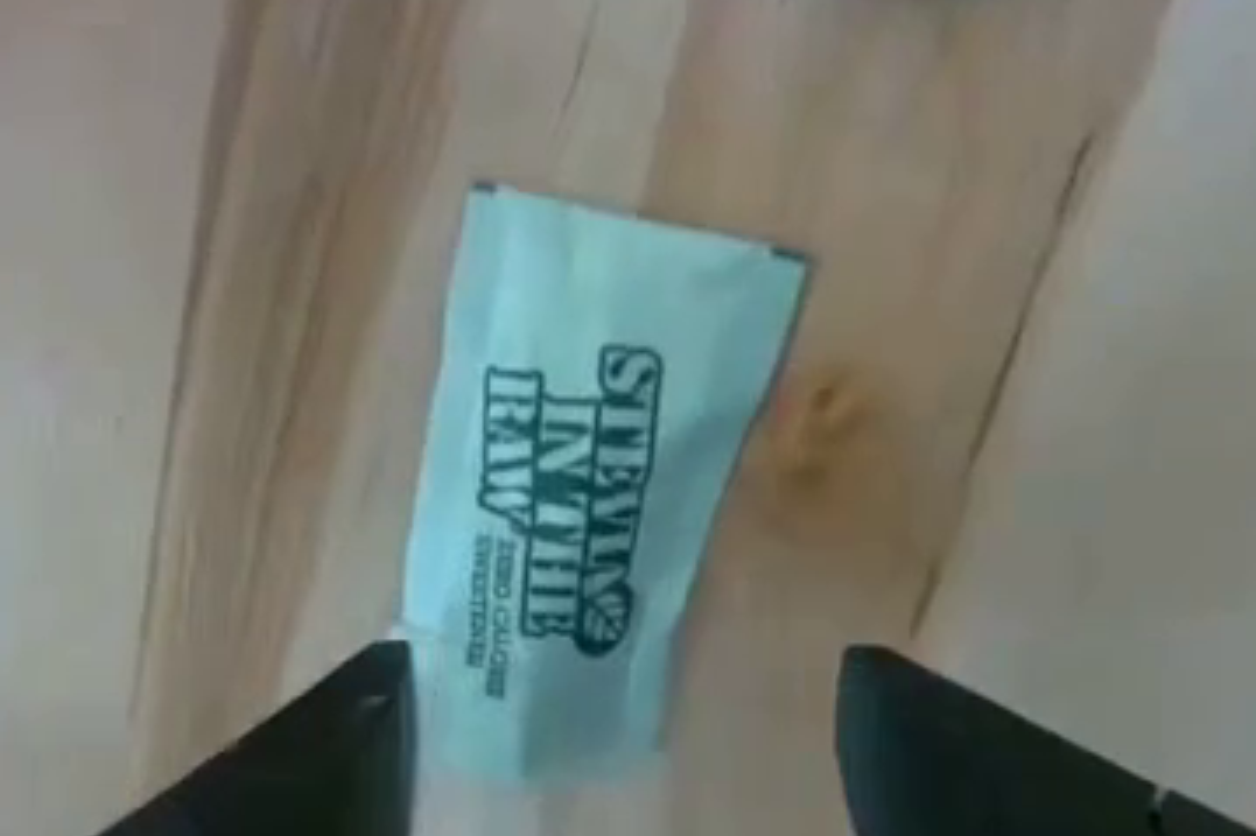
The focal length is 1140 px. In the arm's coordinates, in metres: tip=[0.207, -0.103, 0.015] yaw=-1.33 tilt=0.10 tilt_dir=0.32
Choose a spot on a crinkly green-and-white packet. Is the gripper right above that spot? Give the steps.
Crinkly green-and-white packet: at (624, 313)
Spot straight below the gripper: (620, 632)
Gap right in the picture ≈ -0.001 m
Gap up in the picture ≈ 0.035 m
Picture right, in the arm's axes = (cos(yaw), sin(yaw)) = (cos(-1.33), sin(-1.33)) = (0.238, -0.971)
Picture up, in the arm's axes = (-sin(yaw), cos(yaw)) = (0.971, 0.238)
Move = gap right × picture right + gap up × picture up = -0.001 × (0.238, -0.971) + 0.035 × (0.971, 0.238) = (0.034, 0.009) m
Goal = tip + move = (0.207, -0.103) + (0.034, 0.009) = (0.241, -0.094) m
Length of the move = √(0.034² + 0.009²) = 0.035 m
Lined up (within 0.02 m)? 0.035 ≥ 0.02, so no
